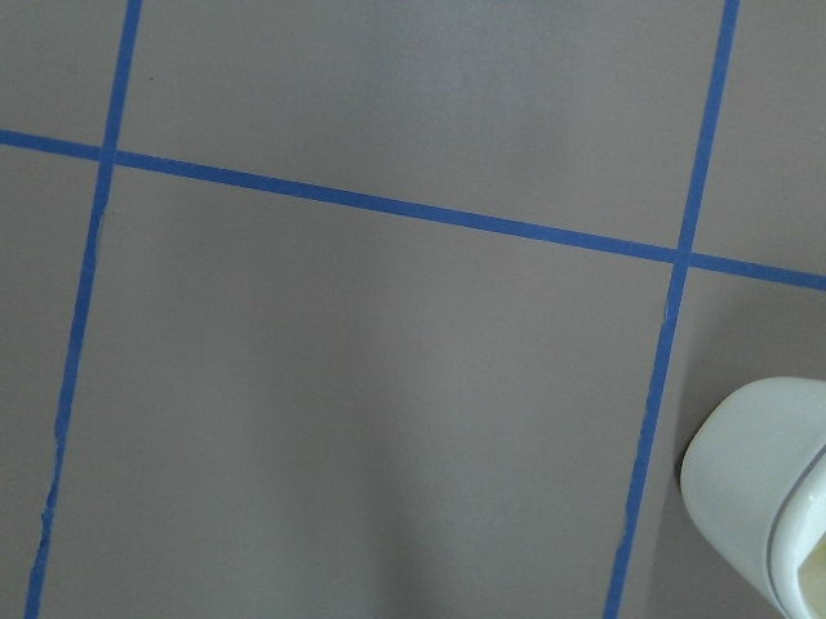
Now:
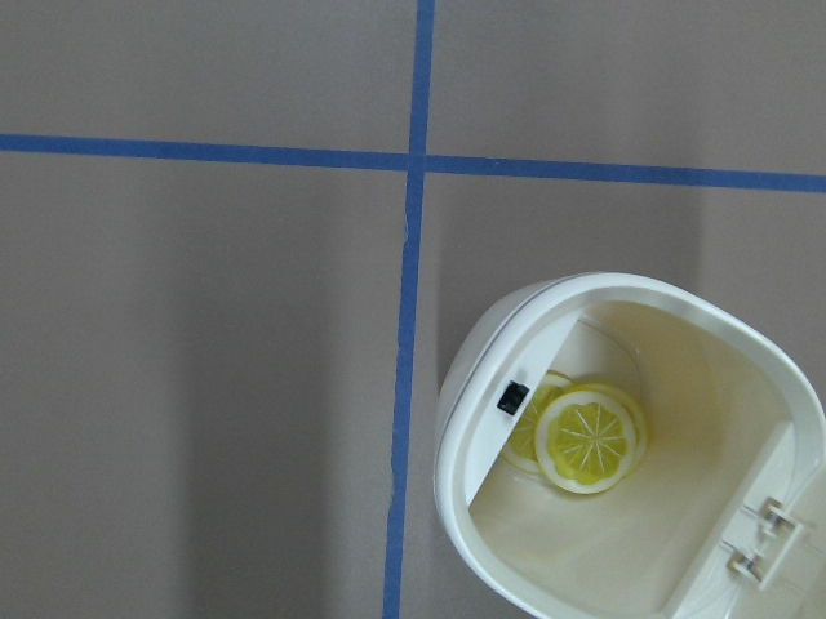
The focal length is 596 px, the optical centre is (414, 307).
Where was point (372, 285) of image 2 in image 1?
[631, 356]
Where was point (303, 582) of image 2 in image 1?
[537, 600]
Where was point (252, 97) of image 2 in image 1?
[552, 185]
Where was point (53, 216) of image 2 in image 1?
[368, 264]
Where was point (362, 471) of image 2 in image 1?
[600, 512]
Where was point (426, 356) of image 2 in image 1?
[668, 422]
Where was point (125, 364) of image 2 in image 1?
[412, 397]
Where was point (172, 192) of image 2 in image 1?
[472, 257]
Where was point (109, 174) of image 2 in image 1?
[420, 235]
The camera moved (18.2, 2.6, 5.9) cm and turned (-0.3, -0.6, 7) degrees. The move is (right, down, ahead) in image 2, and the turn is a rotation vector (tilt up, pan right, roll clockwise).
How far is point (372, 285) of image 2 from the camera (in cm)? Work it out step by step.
Same point in image 1: (631, 356)
Lens distortion: small
Without the rotation = (631, 356) rotated by (0.3, 0.6, -7) degrees = (642, 326)
Disparity in x = 642 - 372 = 270 px
Pixels from centre = 642 - 414 = 228 px
Depth = (focal length * move right - pixels from centre * move ahead) / disparity = (596 * 18.2 - 228 * 5.9) / 270 = (10847.2 - 1345.2) / 270 = 9502 / 270 = 35.2 cm
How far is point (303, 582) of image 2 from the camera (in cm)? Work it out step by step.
Same point in image 1: (537, 600)
Lens distortion: small
Without the rotation = (537, 600) rotated by (0.3, 0.6, -7) degrees = (578, 579)
Disparity in x = 578 - 303 = 275 px
Pixels from centre = 578 - 414 = 164 px
Depth = (focal length * move right - pixels from centre * move ahead) / disparity = (596 * 18.2 - 164 * 5.9) / 275 = (10847.2 - 967.6) / 275 = 9879.6 / 275 = 35.9 cm
